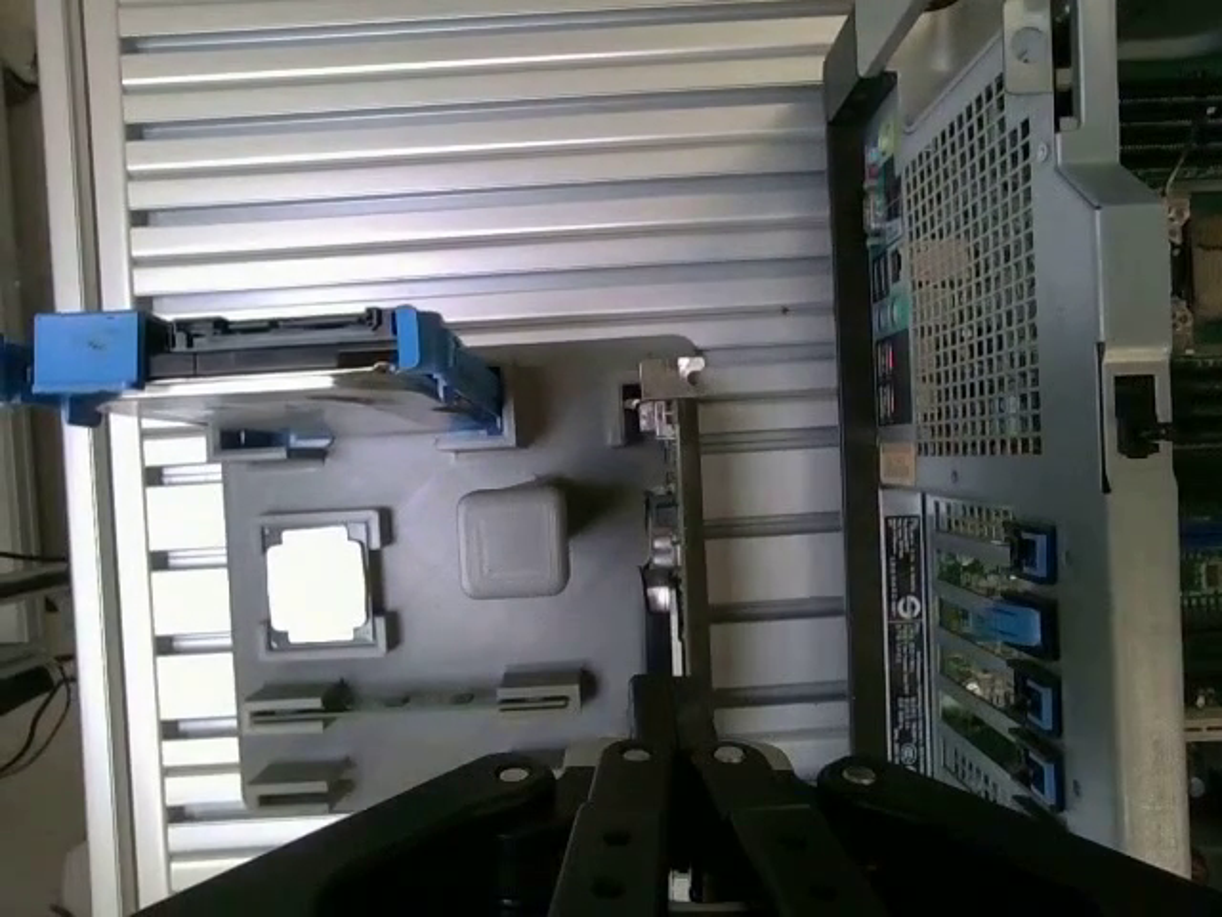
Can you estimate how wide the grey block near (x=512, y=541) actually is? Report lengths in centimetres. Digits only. 2.9
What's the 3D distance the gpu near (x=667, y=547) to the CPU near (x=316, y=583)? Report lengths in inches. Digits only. 6.3
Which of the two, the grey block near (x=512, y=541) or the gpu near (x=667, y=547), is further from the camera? gpu
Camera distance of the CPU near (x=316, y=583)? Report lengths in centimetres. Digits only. 32.5
